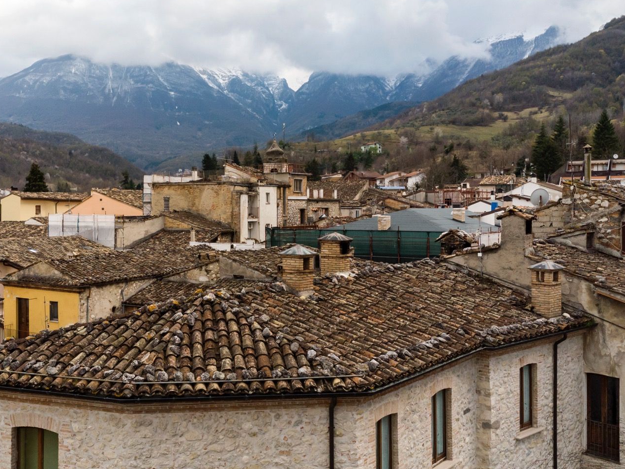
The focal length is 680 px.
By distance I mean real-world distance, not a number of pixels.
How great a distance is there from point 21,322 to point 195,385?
19.0 m

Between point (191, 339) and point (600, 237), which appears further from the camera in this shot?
point (600, 237)

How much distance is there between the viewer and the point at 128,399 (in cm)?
881

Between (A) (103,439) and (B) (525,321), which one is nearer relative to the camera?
(A) (103,439)

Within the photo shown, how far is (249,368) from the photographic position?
948 centimetres

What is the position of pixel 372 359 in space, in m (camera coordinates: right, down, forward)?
(0.89, 1.84, 10.03)

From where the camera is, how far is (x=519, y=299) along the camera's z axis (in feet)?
50.6

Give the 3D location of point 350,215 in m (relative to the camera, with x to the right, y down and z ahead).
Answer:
(3.30, -1.67, 59.66)

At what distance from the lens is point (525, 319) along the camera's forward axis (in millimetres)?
14181

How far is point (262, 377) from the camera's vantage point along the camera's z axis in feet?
30.3

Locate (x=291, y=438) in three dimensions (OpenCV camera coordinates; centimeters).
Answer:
(-30, 293, 963)

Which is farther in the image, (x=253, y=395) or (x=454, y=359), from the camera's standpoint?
(x=454, y=359)

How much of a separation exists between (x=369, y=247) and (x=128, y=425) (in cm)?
1965

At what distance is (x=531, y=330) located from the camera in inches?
538

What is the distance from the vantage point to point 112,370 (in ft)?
30.5

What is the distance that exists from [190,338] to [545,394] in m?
8.32

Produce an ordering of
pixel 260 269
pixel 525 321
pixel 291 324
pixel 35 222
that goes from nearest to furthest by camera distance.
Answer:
pixel 291 324
pixel 525 321
pixel 260 269
pixel 35 222

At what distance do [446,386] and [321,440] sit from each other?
3.32 m

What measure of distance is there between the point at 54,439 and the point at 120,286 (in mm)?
15728

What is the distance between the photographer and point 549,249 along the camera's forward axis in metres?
19.0

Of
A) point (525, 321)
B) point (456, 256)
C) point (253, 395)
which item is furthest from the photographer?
point (456, 256)

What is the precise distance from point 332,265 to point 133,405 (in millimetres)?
7300

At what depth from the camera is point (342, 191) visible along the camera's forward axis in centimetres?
7777
